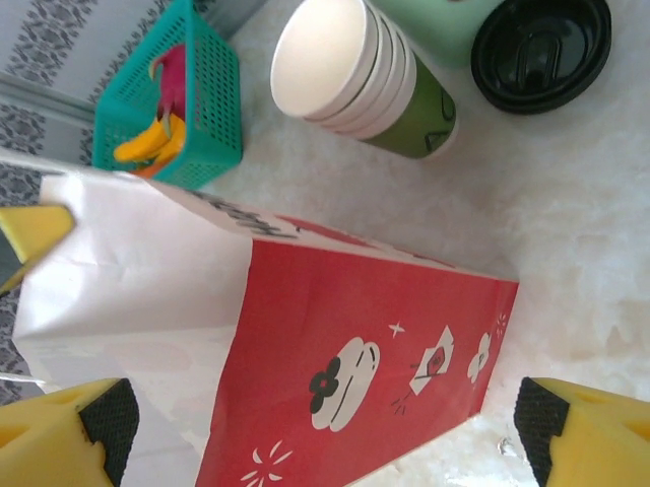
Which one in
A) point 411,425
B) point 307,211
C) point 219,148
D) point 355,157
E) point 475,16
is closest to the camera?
point 411,425

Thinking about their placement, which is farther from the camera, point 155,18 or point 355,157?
point 155,18

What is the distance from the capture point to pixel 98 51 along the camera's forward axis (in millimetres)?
695

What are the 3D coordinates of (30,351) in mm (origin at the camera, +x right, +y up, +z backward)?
(-181, -64, -243)

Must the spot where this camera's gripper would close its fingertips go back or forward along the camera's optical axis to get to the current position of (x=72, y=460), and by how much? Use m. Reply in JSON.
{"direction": "back", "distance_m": 0.021}

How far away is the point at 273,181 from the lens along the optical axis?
1.729ft

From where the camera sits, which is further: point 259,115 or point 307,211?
point 259,115

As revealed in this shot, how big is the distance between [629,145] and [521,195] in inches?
2.91

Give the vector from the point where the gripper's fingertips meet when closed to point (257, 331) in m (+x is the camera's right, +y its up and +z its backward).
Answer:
(-0.020, 0.011, -0.022)

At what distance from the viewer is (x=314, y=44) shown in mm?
267

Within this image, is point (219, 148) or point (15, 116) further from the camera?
point (15, 116)

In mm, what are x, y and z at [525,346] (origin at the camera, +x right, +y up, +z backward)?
(150, -74, -296)

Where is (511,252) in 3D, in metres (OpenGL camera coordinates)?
(0.146, -0.003, -0.312)

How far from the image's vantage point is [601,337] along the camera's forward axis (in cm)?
26.5

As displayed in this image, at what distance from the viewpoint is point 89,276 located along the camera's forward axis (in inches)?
10.38

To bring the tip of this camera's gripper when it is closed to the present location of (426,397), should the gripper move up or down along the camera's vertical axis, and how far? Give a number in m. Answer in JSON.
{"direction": "down", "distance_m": 0.048}

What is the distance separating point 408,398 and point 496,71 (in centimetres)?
25.8

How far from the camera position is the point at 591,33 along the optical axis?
272 mm

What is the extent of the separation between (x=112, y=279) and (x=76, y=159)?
672mm

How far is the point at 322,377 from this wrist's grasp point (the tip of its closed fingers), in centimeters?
5.3

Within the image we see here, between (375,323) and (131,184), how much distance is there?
0.18 metres

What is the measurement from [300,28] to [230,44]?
0.43 meters

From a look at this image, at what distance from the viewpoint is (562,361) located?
0.28m

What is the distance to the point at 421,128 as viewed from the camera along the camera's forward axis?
0.31 m

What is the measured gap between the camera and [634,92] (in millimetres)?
270

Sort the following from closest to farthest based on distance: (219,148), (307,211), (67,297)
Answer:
(67,297)
(307,211)
(219,148)

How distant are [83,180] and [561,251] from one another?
1.074 ft
